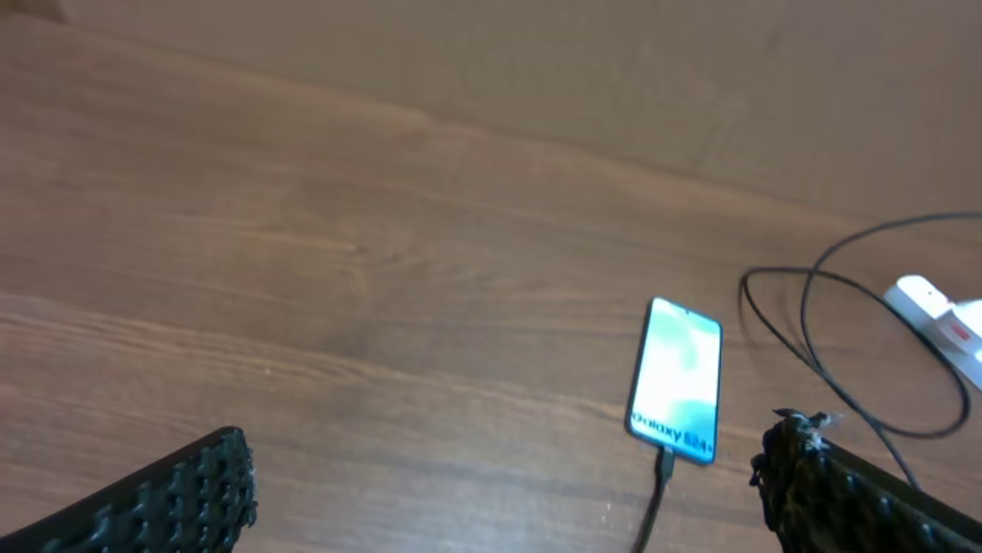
How far forward until the jaws are level with the phone @ [672, 404]? The fingertips would come level with the phone @ [672, 404] after a forward move of 0.265 m.
Is the phone @ [672, 404] to the gripper's left or to its right? Aligning the TCP with the phone @ [672, 404] requires a shift to the right.
